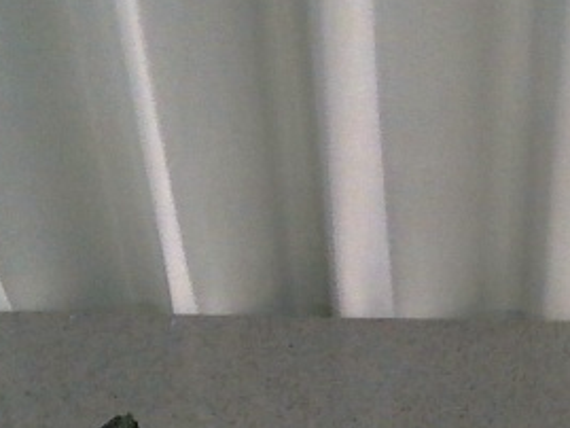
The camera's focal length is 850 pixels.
d(the point at (490, 115), the point at (119, 327)) (m): 0.324
depth reading for the point at (77, 54) (m): 0.638
distance from the point at (257, 90) to the point at (386, 128) (m): 0.102
the point at (509, 138) depth estimate (m): 0.604
measured distance the point at (509, 138) to the point at (168, 47) (m): 0.246
the point at (386, 128) distance to camera (m): 0.568
further back: the point at (119, 327) or the point at (168, 47): point at (119, 327)
